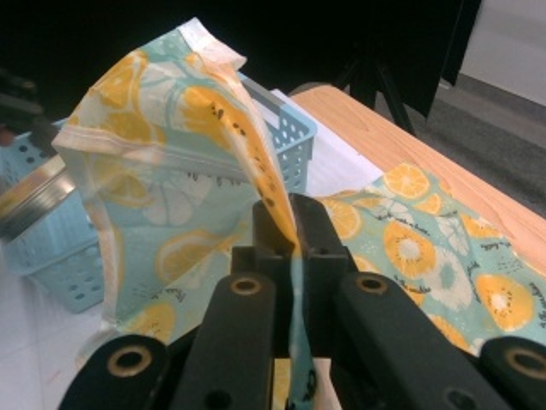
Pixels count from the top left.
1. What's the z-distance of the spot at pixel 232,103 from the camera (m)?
0.10 metres
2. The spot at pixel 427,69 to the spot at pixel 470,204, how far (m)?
0.99 metres
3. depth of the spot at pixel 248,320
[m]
0.06 metres
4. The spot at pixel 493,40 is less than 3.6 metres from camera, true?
yes
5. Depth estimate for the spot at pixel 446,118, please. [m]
1.58 metres
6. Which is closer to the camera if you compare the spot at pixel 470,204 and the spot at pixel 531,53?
the spot at pixel 470,204
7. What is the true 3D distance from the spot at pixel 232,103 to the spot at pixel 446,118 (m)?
1.68 metres
